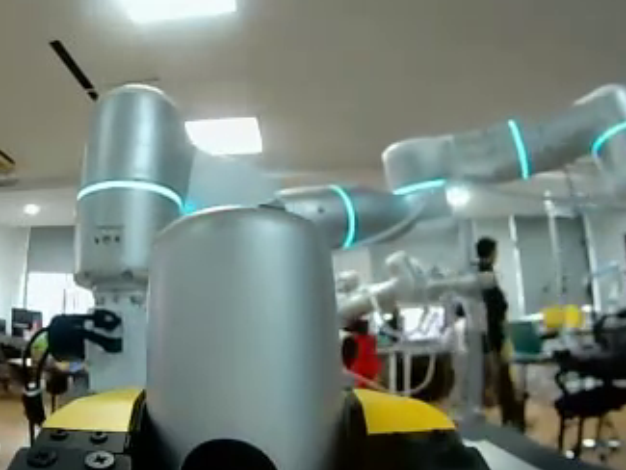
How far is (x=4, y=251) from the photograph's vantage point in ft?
15.43

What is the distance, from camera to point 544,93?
9.482 ft

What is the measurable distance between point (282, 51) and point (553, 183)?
3935 millimetres

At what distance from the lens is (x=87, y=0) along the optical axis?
170.4 cm

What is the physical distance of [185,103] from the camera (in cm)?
285.3

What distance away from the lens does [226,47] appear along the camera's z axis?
2.31 meters

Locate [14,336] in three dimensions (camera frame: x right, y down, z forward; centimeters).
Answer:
(-378.2, 137.4, 411.6)

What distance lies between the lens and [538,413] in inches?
110.75

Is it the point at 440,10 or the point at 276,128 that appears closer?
the point at 440,10

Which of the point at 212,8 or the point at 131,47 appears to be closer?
the point at 212,8

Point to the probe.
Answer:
(239, 357)

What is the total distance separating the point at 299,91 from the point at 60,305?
13.909ft

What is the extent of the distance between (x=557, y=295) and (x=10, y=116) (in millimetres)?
6448

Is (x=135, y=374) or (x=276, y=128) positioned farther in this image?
(x=276, y=128)

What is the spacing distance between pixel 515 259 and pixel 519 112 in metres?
2.64

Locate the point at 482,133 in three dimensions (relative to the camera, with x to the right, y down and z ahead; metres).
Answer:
(0.313, -0.179, 0.684)

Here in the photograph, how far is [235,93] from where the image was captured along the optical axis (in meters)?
2.82

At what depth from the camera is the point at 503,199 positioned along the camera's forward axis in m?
4.85
